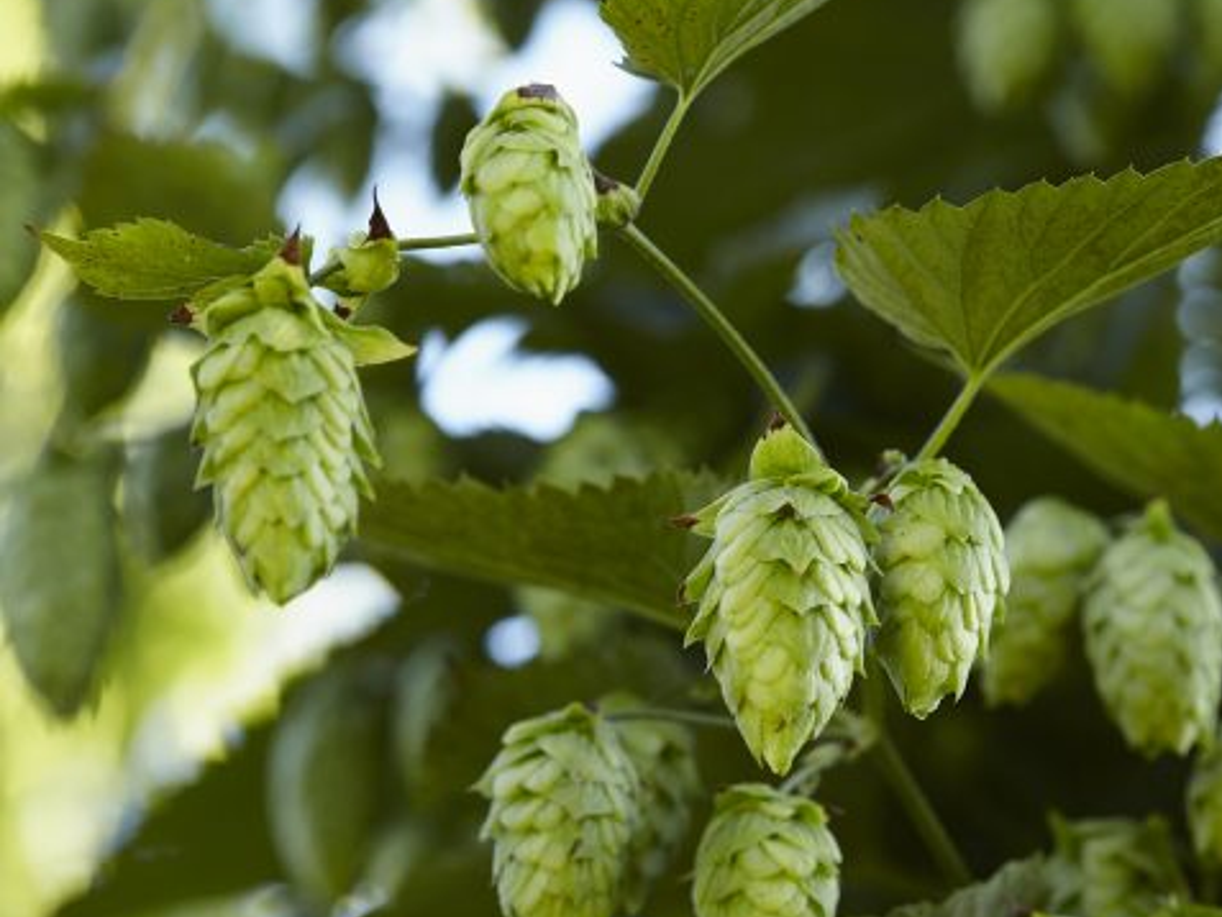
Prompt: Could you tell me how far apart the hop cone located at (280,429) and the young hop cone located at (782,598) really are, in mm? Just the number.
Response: 61

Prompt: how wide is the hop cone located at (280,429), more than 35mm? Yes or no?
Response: no

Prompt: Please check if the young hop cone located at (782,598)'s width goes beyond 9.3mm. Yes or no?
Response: yes

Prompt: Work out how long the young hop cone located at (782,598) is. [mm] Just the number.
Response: 39

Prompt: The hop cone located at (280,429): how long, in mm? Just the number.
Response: 38

